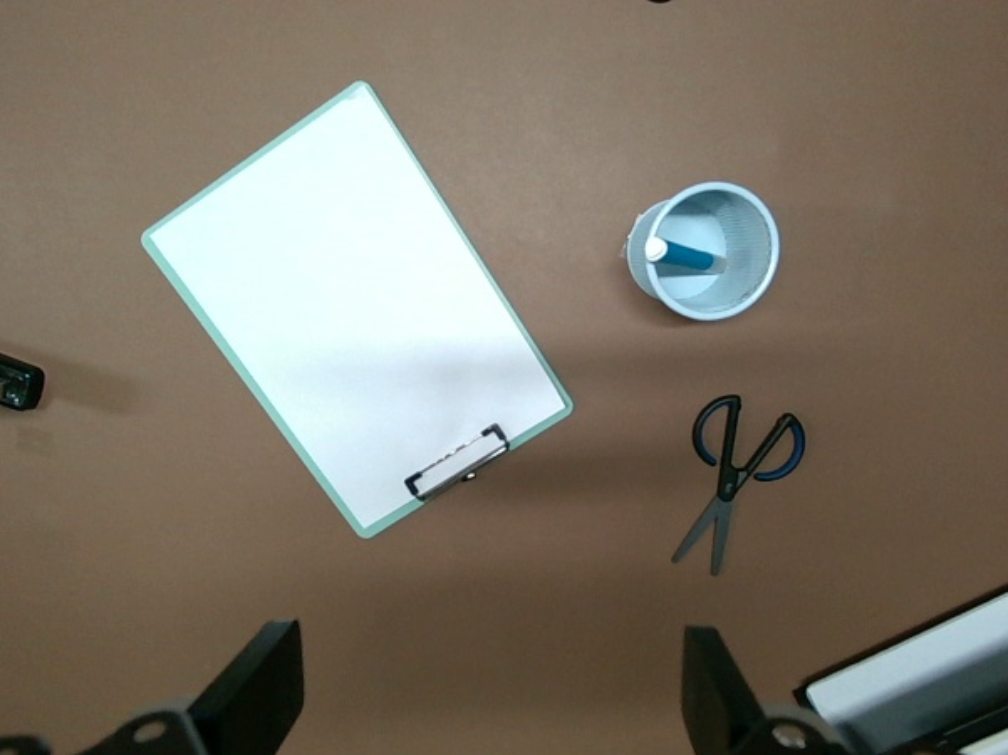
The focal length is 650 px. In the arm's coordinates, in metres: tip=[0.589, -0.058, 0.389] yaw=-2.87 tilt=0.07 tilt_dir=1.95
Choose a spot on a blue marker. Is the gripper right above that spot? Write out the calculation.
Blue marker: at (691, 259)
Going straight down, the gripper lands at: (519, 393)
Offset right in the image: about 0.125 m
Offset up in the image: about 0.105 m
Image right, in the arm's axes = (cos(yaw), sin(yaw)) = (cos(-2.87), sin(-2.87)) = (-0.963, -0.268)
Image up, in the arm's axes = (-sin(yaw), cos(yaw)) = (0.268, -0.963)
Move = offset right * image right + offset up * image up = 0.125 * (-0.963, -0.268) + 0.105 * (0.268, -0.963) = (-0.092, -0.135) m
Target = tip + move = (0.589, -0.058) + (-0.092, -0.135) = (0.497, -0.193) m
Distance to move = sqrt((-0.092)^2 + (-0.135)^2) = 0.163 m
Lined up (within 0.02 m)? 0.163 >= 0.02, so no
